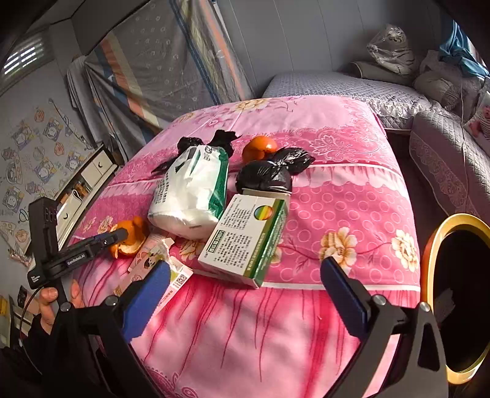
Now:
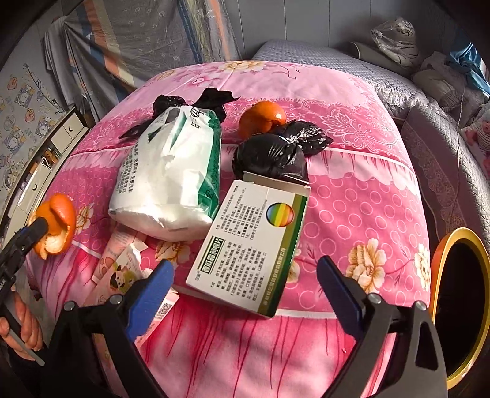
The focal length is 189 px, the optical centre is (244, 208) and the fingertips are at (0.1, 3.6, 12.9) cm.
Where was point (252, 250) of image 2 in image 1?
[242, 235]
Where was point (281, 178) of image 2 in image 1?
[267, 190]
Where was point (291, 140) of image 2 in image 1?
[278, 163]
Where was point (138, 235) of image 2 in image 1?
[168, 235]
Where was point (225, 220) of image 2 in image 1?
[227, 219]
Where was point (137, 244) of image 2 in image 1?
[167, 241]
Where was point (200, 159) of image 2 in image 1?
[210, 181]
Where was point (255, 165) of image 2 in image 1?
[249, 183]
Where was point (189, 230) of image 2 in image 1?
[203, 228]
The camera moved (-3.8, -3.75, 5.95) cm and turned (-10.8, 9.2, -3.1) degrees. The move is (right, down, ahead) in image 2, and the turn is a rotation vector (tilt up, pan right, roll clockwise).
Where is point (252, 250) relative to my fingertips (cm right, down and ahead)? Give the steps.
Match in image 1: (242, 235)
Lens distortion: small
Corrected for the turn = (242, 235) rotated by (10.8, -9.2, 3.1) degrees = (211, 198)
Shift in y = 198 - 250 = -52 px
Pixels from centre = 198 - 208 = -10 px
Depth = (focal length * move down - pixels from centre * move ahead) / shift = (189 * (-3.75) - (-10) * 5.95) / (-52) = (-708.75 - (-59.5)) / (-52) = -649.25 / (-52) = 12.5 cm
Right of the camera = (x - centre x) * depth / focal length = (252 - 244) * 12.5 / 189 = 0.5 cm
Down from the camera = (y - centre y) * depth / focal length = (250 - 208) * 12.5 / 189 = 2.8 cm
Offset = (right, down, depth) - fingertips = (0.5, 2.8, 12.5) - (0.1, 3.6, 12.9) = (0.4, -0.8, -0.4) cm
Is that point where the fingertips would close? yes
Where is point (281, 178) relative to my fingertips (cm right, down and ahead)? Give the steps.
Match in image 1: (267, 190)
Lens distortion: small
Corrected for the turn = (267, 190) rotated by (10.8, -9.2, 3.1) degrees = (239, 154)
Shift in x = 239 - 281 = -42 px
Pixels from centre = 239 - 244 = -5 px
Depth = (focal length * move right - pixels from centre * move ahead) / shift = (189 * (-3.8) - (-5) * 5.95) / (-42) = (-718.2 - (-29.75)) / (-42) = -688.45 / (-42) = 16.4 cm
Right of the camera = (x - centre x) * depth / focal length = (281 - 244) * 16.4 / 189 = 3.2 cm
Down from the camera = (y - centre y) * depth / focal length = (178 - 208) * 16.4 / 189 = -2.6 cm
Offset = (right, down, depth) - fingertips = (3.2, -2.6, 16.4) - (0.1, 3.6, 12.9) = (3.1, -6.2, 3.5) cm
Is that point where the fingertips would close? no
